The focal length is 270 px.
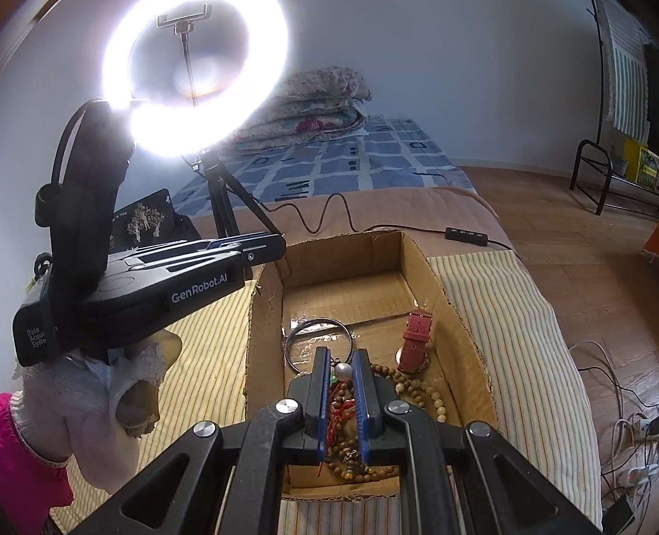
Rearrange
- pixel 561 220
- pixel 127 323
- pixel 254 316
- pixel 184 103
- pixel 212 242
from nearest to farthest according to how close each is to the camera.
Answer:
pixel 127 323, pixel 212 242, pixel 254 316, pixel 184 103, pixel 561 220

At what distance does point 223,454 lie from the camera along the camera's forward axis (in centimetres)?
5.8

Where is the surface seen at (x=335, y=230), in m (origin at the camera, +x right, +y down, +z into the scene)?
(0.009, -0.062, 0.449)

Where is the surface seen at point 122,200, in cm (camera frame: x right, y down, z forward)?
(-67.6, -23.1, 66.2)

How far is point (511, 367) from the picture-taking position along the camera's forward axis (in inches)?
8.30

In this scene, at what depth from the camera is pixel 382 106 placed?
1318mm

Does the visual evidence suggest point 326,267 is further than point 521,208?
No

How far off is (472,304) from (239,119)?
37.1 centimetres

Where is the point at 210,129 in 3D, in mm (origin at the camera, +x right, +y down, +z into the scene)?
(-157, -184, 296)

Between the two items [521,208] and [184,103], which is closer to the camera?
[184,103]

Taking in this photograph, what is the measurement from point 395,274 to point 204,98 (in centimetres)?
34.2

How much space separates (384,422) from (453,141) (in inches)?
67.90

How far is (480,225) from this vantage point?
0.407 metres

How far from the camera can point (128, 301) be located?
0.074 metres

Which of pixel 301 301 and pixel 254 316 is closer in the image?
pixel 254 316

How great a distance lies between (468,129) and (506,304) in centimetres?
151.8

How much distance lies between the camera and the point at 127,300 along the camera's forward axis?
73 millimetres

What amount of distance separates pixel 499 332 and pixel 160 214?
56.2 centimetres

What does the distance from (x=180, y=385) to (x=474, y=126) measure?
1.787 metres

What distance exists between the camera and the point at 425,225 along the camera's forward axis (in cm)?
42.0

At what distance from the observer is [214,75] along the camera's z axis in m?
0.251

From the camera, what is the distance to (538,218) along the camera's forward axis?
3.117 feet

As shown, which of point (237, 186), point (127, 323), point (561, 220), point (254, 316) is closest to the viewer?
point (127, 323)
